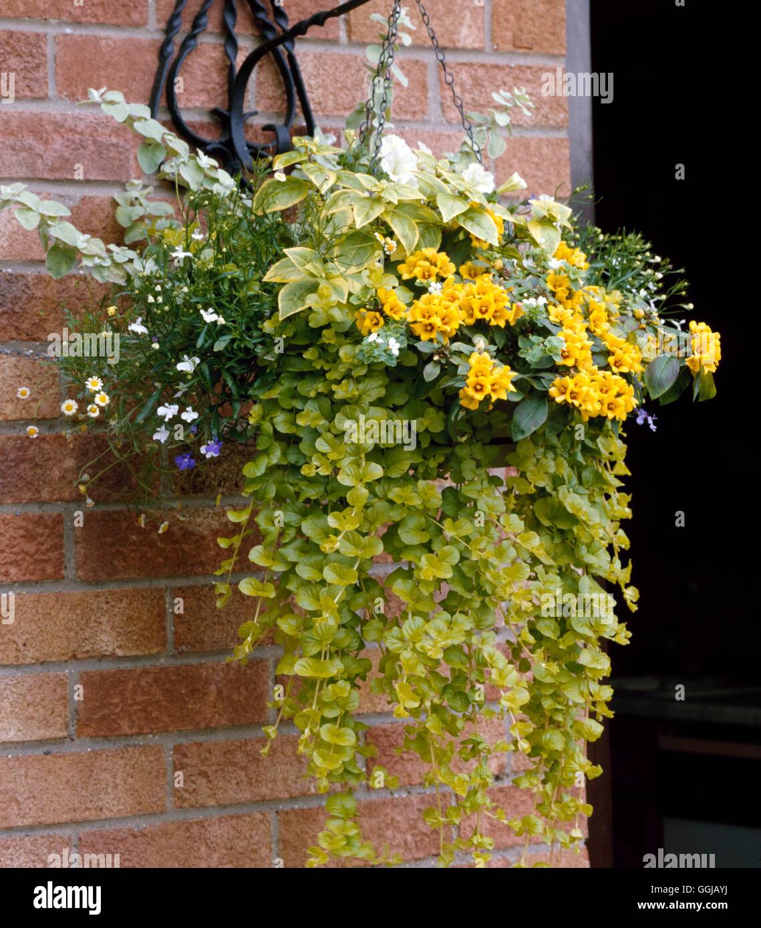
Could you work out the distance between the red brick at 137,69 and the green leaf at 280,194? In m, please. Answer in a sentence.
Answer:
The red brick at 137,69 and the green leaf at 280,194 are 0.276 metres apart.
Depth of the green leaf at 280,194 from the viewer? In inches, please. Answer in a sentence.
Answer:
The depth of the green leaf at 280,194 is 48.5 inches.
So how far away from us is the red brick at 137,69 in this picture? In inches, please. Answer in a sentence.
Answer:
Looking through the camera, the red brick at 137,69 is about 55.4 inches away.
